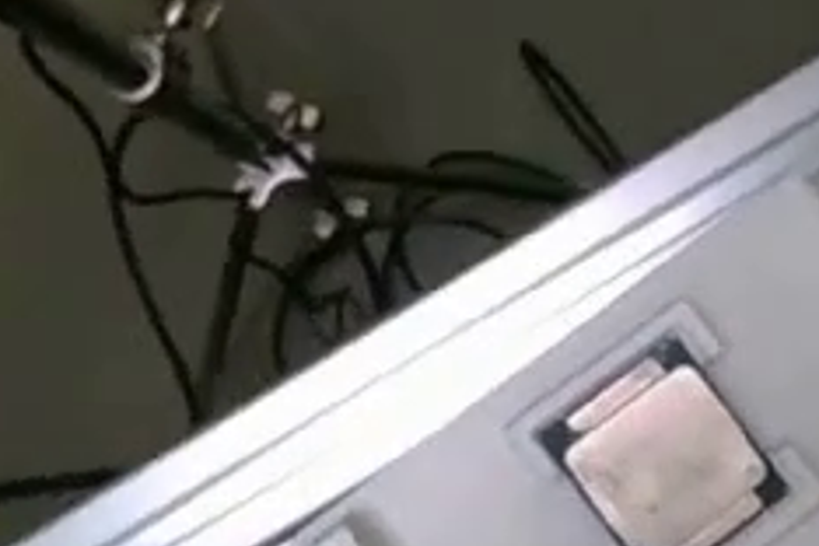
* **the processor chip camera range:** 35.8cm
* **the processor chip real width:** 4.3cm
